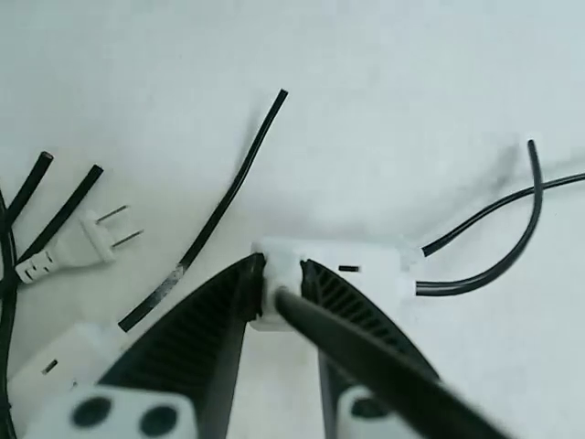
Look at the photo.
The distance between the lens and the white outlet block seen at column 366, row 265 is sixteen centimetres.
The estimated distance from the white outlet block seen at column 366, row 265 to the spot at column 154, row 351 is nine centimetres.
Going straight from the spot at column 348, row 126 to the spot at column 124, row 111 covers twelve centimetres.
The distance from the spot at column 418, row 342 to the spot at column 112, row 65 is twenty-one centimetres.
